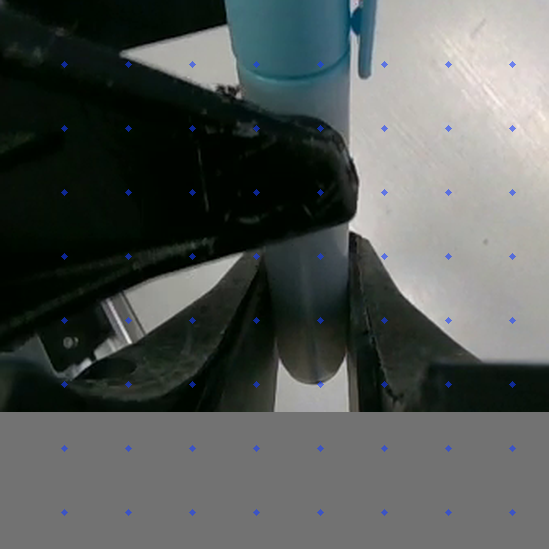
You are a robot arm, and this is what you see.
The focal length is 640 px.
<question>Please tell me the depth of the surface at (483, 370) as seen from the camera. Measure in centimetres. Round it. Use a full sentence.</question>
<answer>By my estimate, the surface at (483, 370) is 3 centimetres from the camera.</answer>
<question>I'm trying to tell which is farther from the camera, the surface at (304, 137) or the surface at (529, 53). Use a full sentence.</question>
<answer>Of the surface at (304, 137) and the surface at (529, 53), the one with the larger depth is the surface at (529, 53).</answer>
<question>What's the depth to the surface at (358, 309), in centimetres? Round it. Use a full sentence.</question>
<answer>By my estimate, the surface at (358, 309) is 10 centimetres from the camera.</answer>
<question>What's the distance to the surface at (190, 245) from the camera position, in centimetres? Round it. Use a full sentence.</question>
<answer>The surface at (190, 245) has a depth from the camera of 8 centimetres.</answer>
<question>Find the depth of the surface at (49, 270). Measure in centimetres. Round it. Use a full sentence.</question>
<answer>The surface at (49, 270) has a depth from the camera of 8 centimetres.</answer>
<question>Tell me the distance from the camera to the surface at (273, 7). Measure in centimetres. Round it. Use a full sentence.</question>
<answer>In this image, the depth of the surface at (273, 7) is roughly 7 centimetres.</answer>
